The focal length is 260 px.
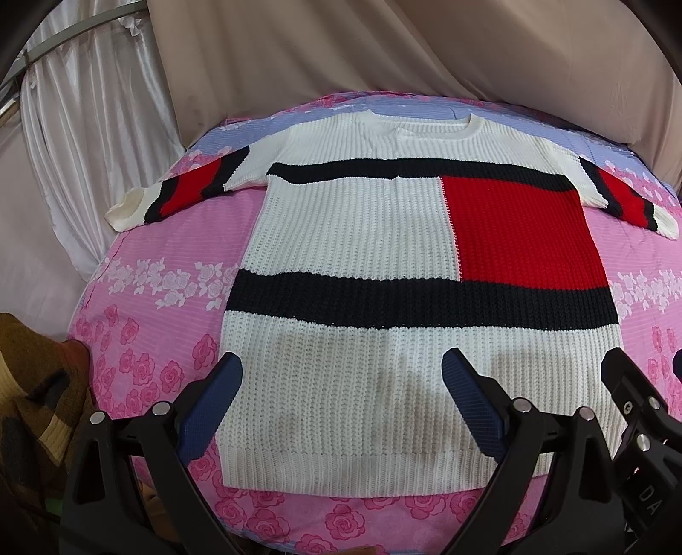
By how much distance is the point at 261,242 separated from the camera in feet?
0.896

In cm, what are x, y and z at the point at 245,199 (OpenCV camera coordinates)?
(-13.4, -11.0, 34.4)

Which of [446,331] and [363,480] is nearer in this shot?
[363,480]

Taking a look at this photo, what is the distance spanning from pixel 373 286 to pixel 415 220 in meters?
0.091

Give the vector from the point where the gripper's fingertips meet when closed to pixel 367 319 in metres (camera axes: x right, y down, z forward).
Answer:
(0.023, 0.001, 0.084)

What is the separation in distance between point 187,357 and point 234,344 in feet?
0.205

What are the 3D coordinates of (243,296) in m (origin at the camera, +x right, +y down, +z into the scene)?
(-0.092, 0.018, 0.239)

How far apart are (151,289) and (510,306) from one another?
410 millimetres

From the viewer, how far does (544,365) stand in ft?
0.533

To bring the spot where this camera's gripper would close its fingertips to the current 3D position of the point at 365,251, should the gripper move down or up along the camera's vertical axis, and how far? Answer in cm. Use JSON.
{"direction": "up", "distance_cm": 5.9}

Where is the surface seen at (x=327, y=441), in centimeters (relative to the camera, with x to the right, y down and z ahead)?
(-0.9, 12.4, 17.0)

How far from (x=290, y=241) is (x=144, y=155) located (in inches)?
19.10

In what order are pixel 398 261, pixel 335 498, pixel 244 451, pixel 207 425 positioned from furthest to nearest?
pixel 398 261 → pixel 244 451 → pixel 335 498 → pixel 207 425

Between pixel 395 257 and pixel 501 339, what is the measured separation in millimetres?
123

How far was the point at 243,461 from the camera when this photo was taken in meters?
0.160

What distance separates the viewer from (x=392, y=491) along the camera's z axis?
14.1cm

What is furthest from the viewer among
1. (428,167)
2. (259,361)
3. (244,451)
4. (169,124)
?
(169,124)

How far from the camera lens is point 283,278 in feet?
0.803

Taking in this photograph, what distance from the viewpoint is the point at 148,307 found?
0.873ft

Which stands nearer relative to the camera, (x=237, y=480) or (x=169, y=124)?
(x=237, y=480)

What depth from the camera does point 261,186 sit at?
35.4cm

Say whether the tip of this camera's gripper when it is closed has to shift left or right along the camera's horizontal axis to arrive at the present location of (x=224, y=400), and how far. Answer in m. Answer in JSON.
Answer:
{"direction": "left", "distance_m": 0.046}

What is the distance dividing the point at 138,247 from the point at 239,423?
34.7 cm

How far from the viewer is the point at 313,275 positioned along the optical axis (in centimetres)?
24.3

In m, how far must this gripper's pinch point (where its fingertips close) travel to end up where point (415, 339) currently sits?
0.093

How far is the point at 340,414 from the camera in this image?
0.593 feet

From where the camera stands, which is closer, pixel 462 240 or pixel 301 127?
pixel 462 240
